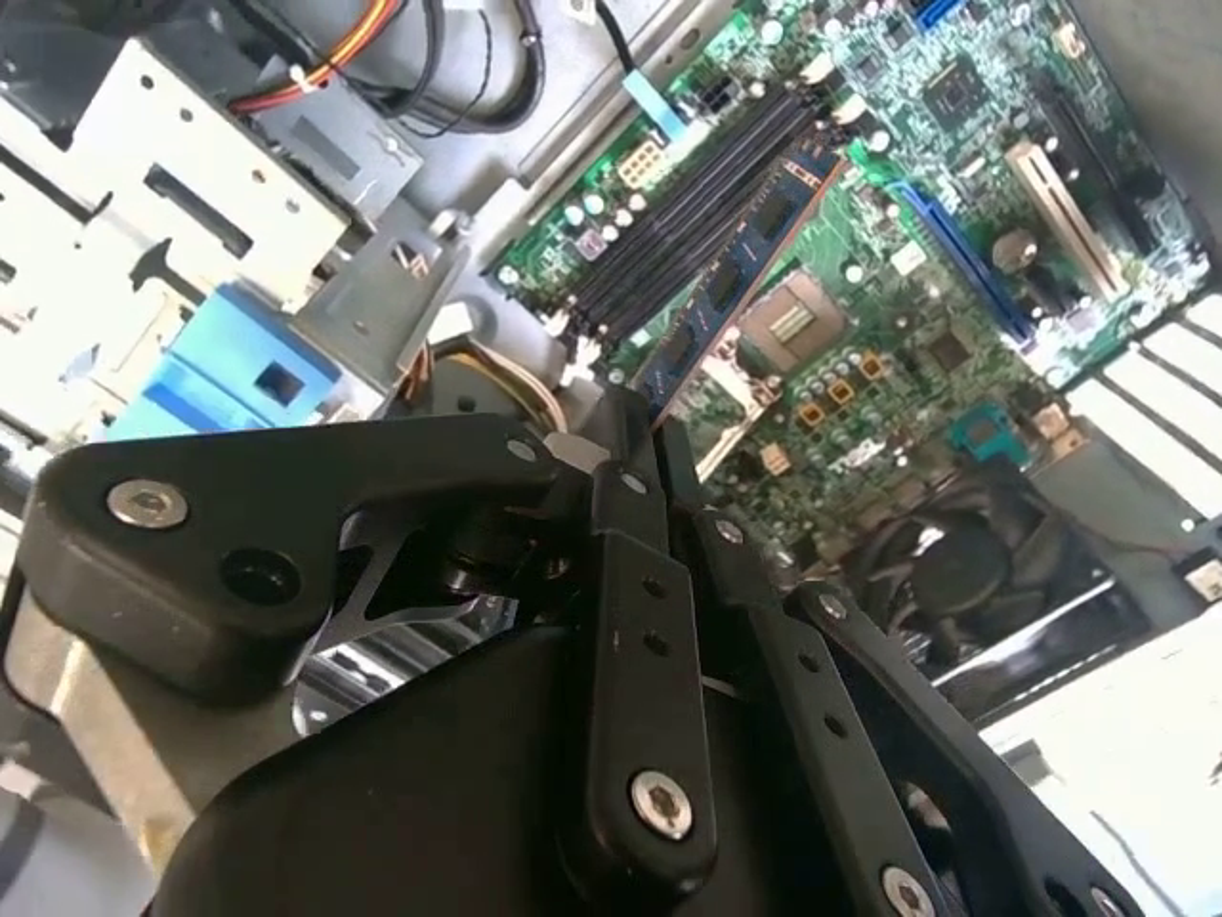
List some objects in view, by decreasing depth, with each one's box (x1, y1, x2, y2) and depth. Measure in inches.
1. green motherboard: [493, 0, 1209, 567]; 13.5 in
2. black cooling fan: [844, 462, 1107, 676]; 12.4 in
3. multicolored wire bundle: [229, 0, 399, 115]; 10.1 in

